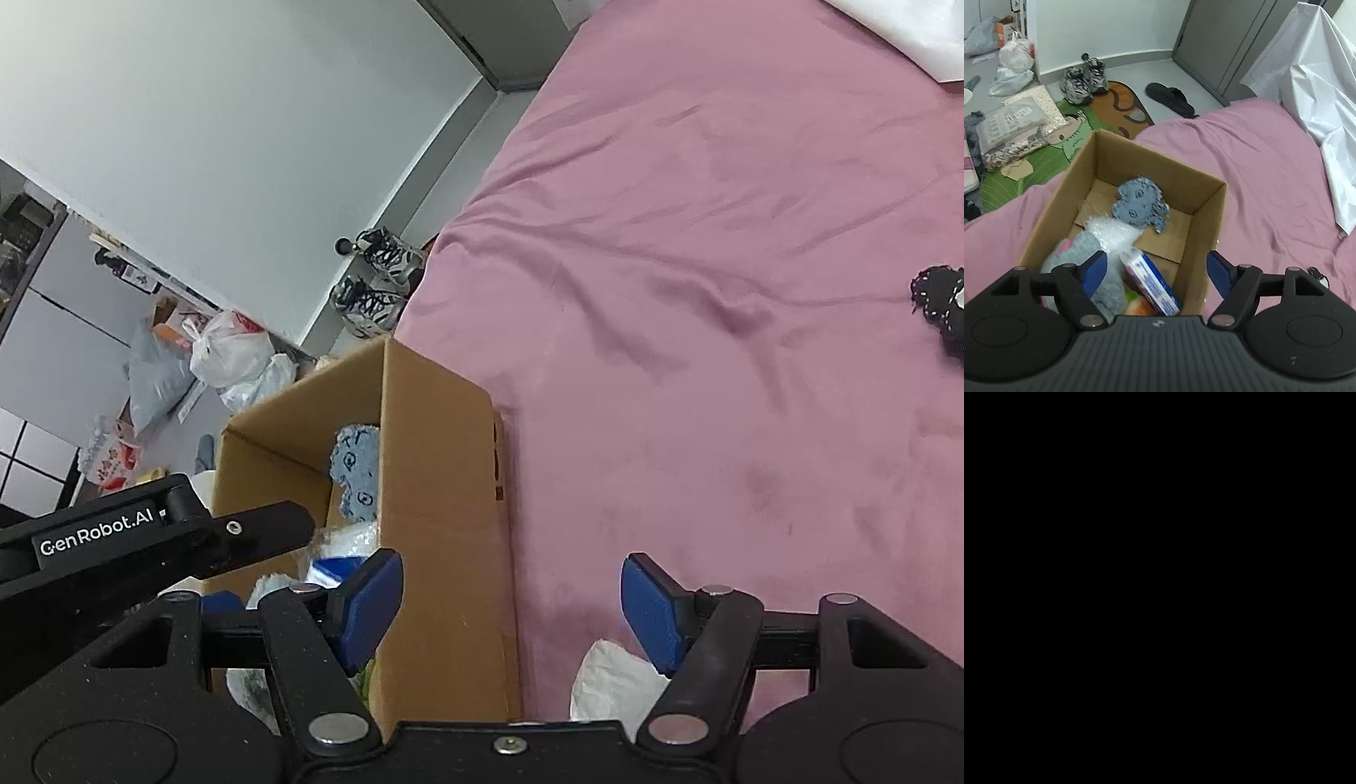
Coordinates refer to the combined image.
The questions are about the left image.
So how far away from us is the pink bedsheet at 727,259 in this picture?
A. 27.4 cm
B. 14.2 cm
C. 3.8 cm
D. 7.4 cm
A

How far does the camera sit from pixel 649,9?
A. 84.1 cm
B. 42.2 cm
B

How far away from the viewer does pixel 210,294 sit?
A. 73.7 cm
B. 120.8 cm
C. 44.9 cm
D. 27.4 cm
B

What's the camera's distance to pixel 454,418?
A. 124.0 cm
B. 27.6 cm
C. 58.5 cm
B

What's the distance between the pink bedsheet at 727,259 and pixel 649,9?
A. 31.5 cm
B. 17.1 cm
A

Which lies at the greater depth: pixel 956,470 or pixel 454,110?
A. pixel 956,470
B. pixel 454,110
B

